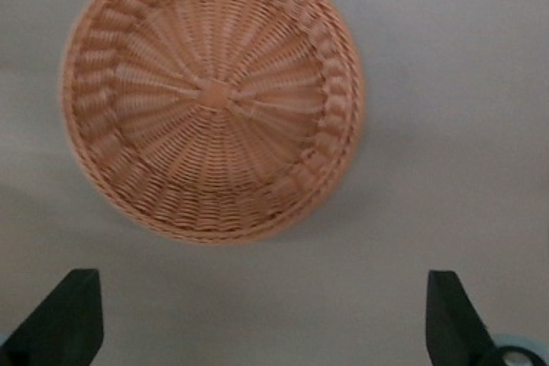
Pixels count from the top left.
Tell me the distance from the camera to the basket at (215,95).
57.8 centimeters
How far sideways must you move the gripper to be aligned with the basket at (215,95)?
Left: 8.4 centimeters
